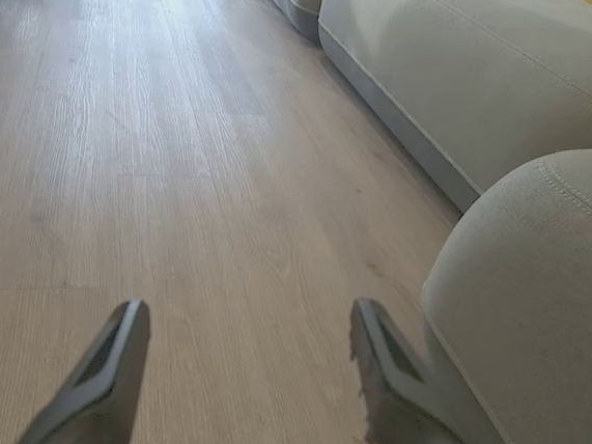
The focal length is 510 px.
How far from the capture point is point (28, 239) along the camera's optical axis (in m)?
0.760

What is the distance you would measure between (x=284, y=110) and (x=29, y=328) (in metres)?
0.874

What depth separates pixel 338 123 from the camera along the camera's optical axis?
4.346ft

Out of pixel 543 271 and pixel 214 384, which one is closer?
pixel 543 271

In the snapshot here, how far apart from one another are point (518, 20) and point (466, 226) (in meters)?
0.606

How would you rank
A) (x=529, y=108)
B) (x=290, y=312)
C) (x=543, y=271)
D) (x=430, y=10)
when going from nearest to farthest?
(x=543, y=271)
(x=290, y=312)
(x=529, y=108)
(x=430, y=10)

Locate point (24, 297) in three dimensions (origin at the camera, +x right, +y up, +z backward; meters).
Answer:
(-0.371, -0.102, -0.668)

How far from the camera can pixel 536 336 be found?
18.75 inches

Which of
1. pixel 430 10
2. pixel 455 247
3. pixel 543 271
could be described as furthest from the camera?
pixel 430 10

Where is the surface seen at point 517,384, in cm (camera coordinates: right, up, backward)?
(21.1, -15.5, -48.9)

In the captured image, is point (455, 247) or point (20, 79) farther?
point (20, 79)

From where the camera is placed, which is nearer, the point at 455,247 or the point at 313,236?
the point at 455,247

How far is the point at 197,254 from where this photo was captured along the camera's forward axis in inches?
31.85

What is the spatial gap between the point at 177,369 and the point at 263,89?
0.964m

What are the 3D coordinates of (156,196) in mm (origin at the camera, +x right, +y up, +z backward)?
(-255, 46, -918)

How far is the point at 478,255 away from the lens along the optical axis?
1.826ft

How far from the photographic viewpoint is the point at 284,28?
193.0 cm

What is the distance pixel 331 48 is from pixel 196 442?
1.310 m

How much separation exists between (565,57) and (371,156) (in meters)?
0.454

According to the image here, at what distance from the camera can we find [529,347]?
0.481m

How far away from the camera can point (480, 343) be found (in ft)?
1.772

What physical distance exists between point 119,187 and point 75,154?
0.479 feet

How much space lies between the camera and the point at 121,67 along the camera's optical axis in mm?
1357
